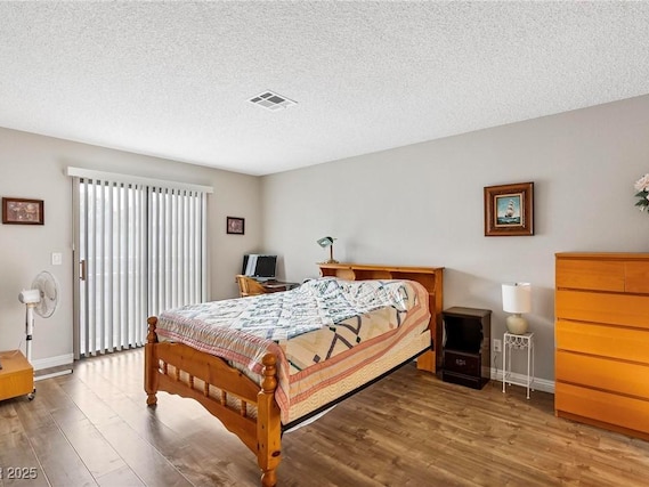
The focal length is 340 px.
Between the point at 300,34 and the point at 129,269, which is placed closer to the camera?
the point at 300,34

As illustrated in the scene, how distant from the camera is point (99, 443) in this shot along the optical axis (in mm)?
2402

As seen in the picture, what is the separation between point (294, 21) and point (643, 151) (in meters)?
2.88

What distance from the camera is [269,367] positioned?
6.49ft

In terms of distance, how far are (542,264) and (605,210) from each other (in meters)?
0.66

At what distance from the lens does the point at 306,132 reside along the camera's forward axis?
3678mm

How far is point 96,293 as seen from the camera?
421 cm

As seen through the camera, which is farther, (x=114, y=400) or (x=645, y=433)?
(x=114, y=400)

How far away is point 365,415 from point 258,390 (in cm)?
111

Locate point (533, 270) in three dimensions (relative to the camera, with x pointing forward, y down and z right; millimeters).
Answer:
(3188, 260, 1983)

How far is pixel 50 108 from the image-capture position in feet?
10.1

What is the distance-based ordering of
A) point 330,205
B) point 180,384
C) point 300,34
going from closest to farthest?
point 300,34
point 180,384
point 330,205

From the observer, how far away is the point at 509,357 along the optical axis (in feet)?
10.9

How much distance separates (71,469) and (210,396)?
0.84 m

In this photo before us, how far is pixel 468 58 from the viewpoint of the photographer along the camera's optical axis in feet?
7.16

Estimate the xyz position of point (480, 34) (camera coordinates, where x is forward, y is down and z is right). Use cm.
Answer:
(193, -119, 89)

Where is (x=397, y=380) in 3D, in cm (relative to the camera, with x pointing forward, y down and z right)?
(345, 138, 74)

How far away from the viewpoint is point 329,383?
2319mm

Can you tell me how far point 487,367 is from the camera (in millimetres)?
3466

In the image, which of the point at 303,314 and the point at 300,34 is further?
the point at 303,314

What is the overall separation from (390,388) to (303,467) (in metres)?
1.37

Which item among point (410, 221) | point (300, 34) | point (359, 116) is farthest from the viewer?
point (410, 221)

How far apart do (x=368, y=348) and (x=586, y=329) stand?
5.45 feet
